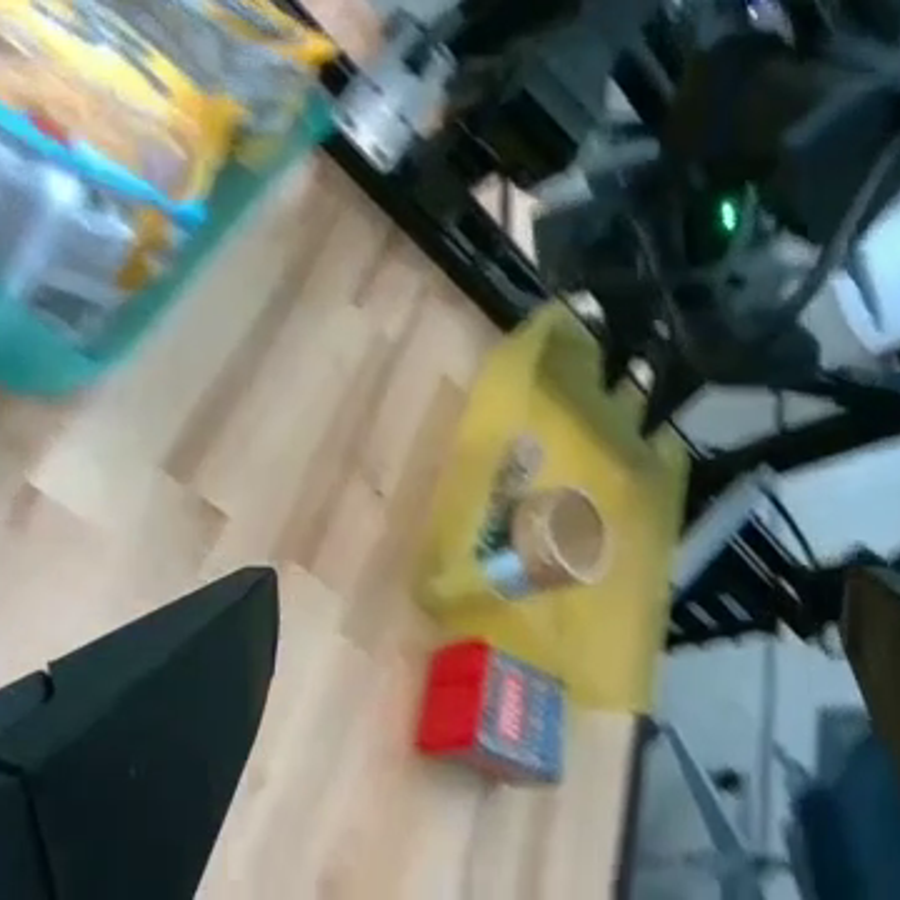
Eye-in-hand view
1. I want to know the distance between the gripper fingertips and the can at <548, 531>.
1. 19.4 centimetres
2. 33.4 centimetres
2
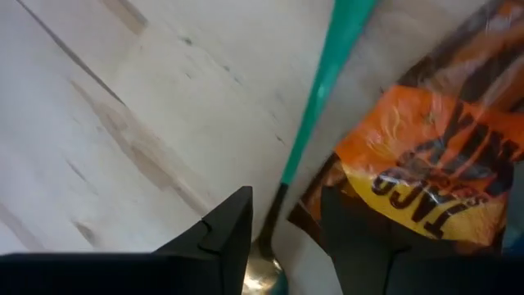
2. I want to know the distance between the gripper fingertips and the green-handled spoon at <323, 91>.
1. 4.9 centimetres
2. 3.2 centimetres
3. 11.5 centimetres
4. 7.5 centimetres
1
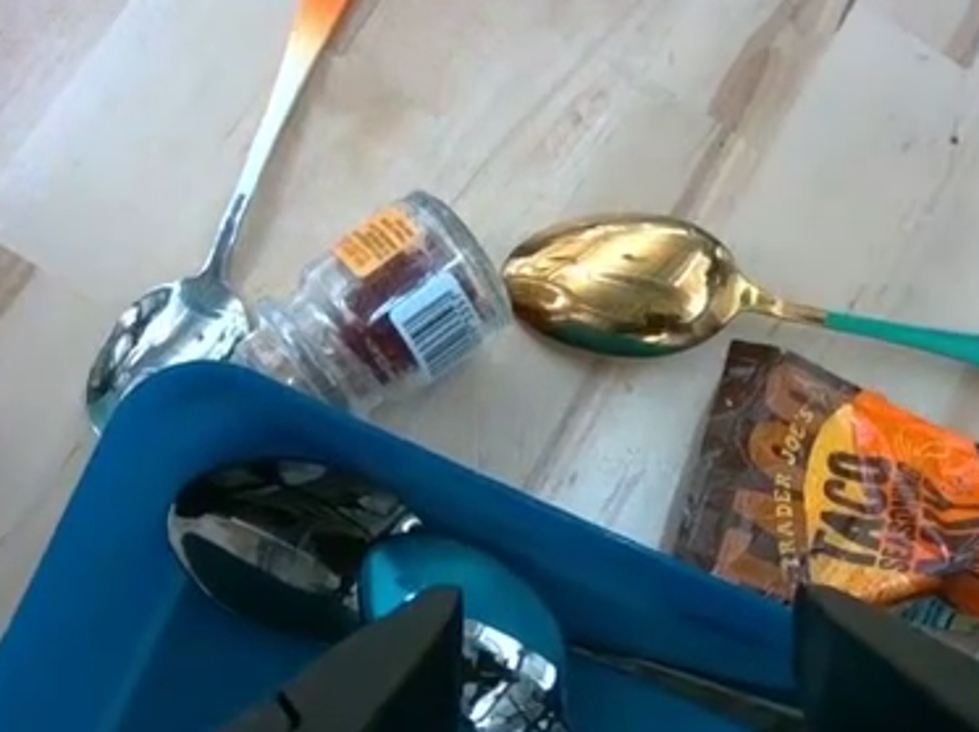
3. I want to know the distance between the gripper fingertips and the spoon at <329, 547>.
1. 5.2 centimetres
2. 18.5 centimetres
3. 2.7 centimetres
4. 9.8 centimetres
4
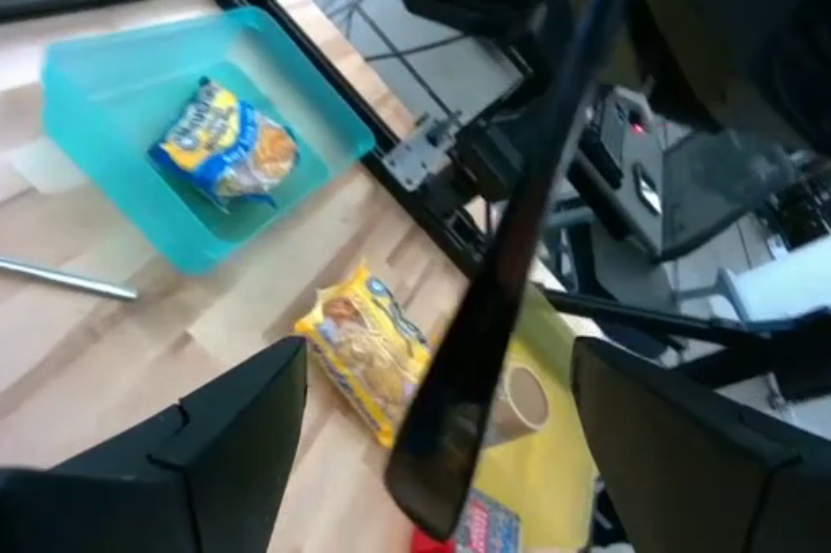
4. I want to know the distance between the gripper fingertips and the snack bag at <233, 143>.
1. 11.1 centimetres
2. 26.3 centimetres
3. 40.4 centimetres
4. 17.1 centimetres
3
